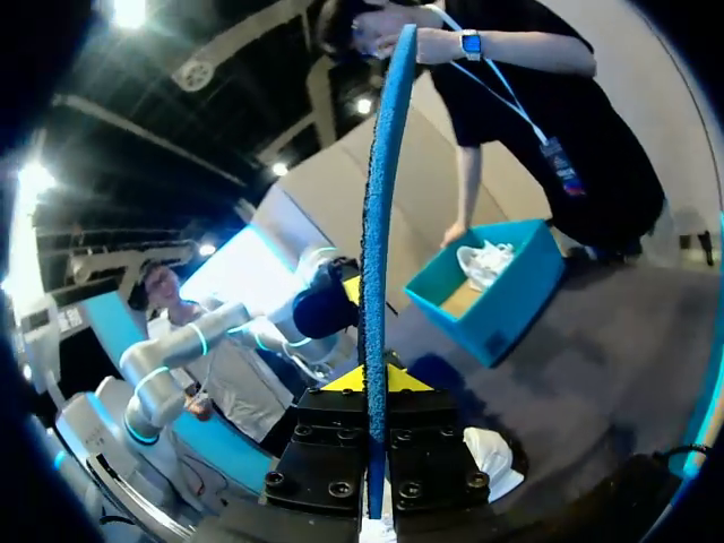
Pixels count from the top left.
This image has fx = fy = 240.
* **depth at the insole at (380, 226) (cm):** 7
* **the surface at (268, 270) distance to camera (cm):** 184
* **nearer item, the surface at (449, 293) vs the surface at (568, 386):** surface at (568, 386)
